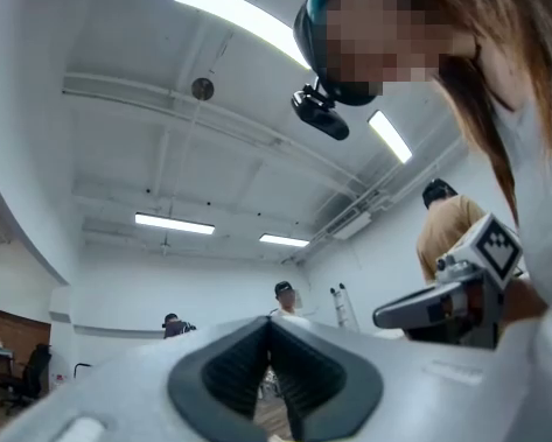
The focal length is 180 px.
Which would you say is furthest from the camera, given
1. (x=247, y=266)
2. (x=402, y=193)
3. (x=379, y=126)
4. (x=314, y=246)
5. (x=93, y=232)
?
(x=314, y=246)

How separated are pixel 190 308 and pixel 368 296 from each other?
363.8 cm

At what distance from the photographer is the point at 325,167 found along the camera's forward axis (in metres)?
2.937

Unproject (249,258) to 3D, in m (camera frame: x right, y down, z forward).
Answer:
(-0.636, 0.897, 4.107)

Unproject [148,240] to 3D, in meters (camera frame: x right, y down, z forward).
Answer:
(-2.288, 0.341, 2.688)

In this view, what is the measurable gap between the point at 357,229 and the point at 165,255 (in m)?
4.015

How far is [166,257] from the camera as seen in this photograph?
2.954 meters

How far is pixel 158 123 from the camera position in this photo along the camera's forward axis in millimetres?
1538

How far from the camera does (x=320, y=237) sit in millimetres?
4167

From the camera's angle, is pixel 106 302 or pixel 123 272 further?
pixel 123 272

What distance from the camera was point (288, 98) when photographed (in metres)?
1.919

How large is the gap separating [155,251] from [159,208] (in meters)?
1.036

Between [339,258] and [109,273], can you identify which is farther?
[339,258]

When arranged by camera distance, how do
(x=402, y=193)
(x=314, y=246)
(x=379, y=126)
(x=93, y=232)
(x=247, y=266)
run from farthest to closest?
(x=314, y=246) → (x=247, y=266) → (x=402, y=193) → (x=93, y=232) → (x=379, y=126)

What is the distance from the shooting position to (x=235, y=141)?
6.648 ft

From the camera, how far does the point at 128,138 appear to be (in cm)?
162.6

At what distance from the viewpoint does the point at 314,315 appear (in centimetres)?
429.6

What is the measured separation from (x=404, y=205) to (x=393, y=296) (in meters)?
1.849

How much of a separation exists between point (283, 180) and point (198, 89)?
1.981 meters

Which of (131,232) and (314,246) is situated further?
(314,246)

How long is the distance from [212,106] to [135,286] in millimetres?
2968

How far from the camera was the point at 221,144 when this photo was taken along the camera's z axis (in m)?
1.995

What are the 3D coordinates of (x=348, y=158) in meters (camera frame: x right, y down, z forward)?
(1.254, -1.090, 2.893)
